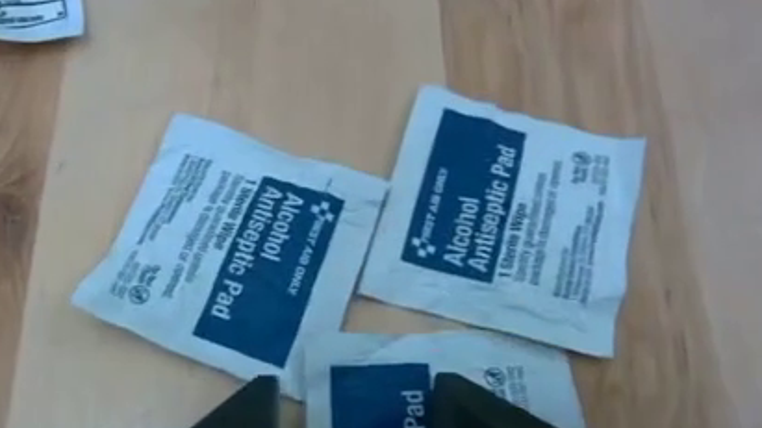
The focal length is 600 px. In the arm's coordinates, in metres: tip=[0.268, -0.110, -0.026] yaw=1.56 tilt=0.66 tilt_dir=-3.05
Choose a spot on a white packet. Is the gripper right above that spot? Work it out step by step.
White packet: pixel (497, 256)
Going straight down, the gripper lands at: (361, 406)
Gap right in the picture: about 0.024 m
Gap up in the picture: about 0.023 m
Picture right, in the arm's axes = (cos(yaw), sin(yaw)) = (cos(1.56), sin(1.56)) = (0.011, 1.000)
Picture up, in the arm's axes = (-sin(yaw), cos(yaw)) = (-1.000, 0.011)
Move = gap right * picture right + gap up * picture up = 0.024 * (0.011, 1.000) + 0.023 * (-1.000, 0.011) = (-0.023, 0.024) m
Target = tip + move = (0.268, -0.110) + (-0.023, 0.024) = (0.245, -0.086) m
Distance to move = sqrt((-0.023)^2 + 0.024^2) = 0.033 m
Lined up (within 0.02 m)? 0.033 >= 0.02, so no
